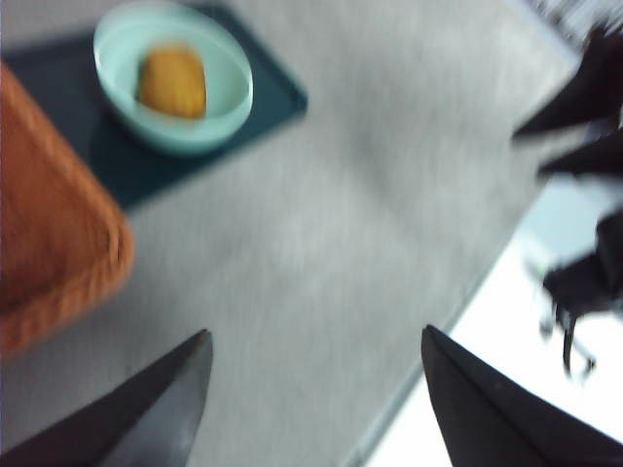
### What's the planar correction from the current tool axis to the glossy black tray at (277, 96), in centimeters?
Left by 4.4 cm, up by 4.4 cm

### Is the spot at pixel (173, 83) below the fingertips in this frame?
No

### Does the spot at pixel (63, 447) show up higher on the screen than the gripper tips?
No

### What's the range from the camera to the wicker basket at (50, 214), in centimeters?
Approx. 29.2 cm

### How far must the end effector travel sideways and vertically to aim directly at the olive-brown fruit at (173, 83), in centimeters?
Left by 11.7 cm, up by 6.0 cm

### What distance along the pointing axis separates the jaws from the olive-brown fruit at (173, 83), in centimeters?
Approx. 27.1 cm

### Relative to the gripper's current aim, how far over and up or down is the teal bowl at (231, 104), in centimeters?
Left by 7.9 cm, up by 4.1 cm

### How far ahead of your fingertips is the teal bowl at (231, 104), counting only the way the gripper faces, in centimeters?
Approx. 30.5 cm

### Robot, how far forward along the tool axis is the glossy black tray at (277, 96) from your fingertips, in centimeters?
Approx. 38.1 cm

